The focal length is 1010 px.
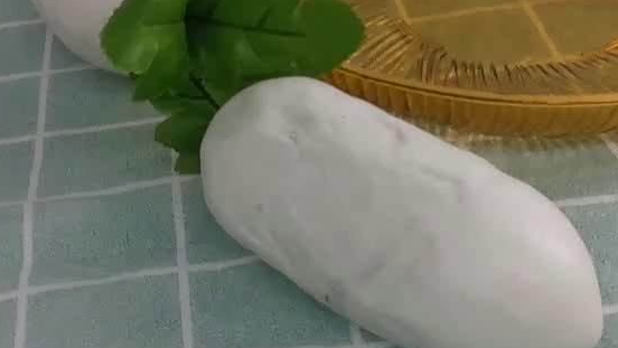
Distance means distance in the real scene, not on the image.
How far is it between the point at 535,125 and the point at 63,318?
152 millimetres

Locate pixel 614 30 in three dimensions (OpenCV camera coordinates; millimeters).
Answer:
(114, -54, 381)

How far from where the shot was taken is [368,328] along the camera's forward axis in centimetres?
26.3

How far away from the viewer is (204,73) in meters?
0.312

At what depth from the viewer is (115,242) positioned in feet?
1.018

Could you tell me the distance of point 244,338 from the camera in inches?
10.98

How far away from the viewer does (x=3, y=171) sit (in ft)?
1.116

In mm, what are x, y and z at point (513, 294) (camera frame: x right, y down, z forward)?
(48, 29, 239)

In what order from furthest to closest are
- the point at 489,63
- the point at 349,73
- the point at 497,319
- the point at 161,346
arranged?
the point at 489,63 → the point at 349,73 → the point at 161,346 → the point at 497,319

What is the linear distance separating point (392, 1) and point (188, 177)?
126 mm

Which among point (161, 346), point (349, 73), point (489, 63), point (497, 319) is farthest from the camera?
point (489, 63)

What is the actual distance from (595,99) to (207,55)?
0.116 meters

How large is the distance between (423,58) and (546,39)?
47 millimetres

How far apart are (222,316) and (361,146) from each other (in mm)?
66

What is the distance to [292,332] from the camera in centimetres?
27.9

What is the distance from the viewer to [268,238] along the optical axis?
0.881 feet

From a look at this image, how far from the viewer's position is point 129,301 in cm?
29.2

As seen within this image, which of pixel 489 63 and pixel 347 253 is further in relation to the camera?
pixel 489 63

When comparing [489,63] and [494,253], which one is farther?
[489,63]

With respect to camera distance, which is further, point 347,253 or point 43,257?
point 43,257

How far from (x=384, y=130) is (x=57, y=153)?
0.133 meters

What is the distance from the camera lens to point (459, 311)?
241mm

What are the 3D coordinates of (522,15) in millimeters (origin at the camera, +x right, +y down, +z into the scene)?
(82, -61, 393)
